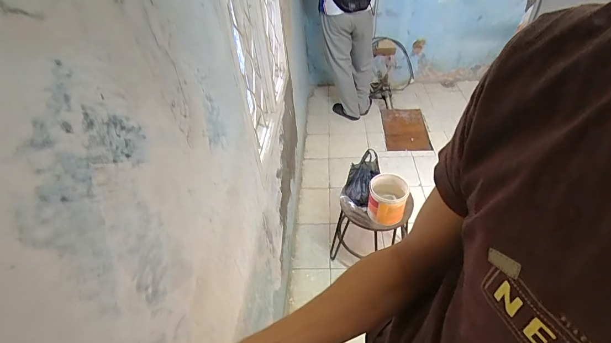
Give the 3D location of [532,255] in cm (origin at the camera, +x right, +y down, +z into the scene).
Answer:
(14.5, 5.3, 20.5)

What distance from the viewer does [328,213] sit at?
195.9 cm

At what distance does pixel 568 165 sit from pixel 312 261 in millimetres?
1626

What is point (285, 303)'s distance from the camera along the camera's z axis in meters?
1.565

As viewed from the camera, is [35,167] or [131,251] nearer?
[35,167]

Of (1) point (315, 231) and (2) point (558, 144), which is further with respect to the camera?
(1) point (315, 231)

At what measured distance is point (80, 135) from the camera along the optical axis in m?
0.342

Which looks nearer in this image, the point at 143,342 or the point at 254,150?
the point at 143,342

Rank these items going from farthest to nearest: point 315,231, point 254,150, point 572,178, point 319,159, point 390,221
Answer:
point 319,159 → point 315,231 → point 390,221 → point 254,150 → point 572,178

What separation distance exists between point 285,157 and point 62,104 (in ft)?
4.280

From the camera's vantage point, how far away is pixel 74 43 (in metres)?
0.341

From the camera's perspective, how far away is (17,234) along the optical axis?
276 millimetres

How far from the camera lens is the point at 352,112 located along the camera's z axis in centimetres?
284.1

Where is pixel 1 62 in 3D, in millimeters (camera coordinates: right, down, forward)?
(-253, -91, 268)

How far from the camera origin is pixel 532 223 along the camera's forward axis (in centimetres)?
20.5

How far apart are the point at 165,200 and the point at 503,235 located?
452mm

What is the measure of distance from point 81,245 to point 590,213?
43.0 centimetres

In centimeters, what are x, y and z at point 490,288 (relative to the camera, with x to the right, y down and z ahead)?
(13.7, 8.6, 23.8)

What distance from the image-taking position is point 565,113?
19.6cm

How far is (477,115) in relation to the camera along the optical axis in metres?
0.263

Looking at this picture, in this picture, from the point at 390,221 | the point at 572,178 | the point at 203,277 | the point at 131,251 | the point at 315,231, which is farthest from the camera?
the point at 315,231

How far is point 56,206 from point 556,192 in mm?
411

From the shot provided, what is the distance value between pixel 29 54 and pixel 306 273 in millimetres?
1554
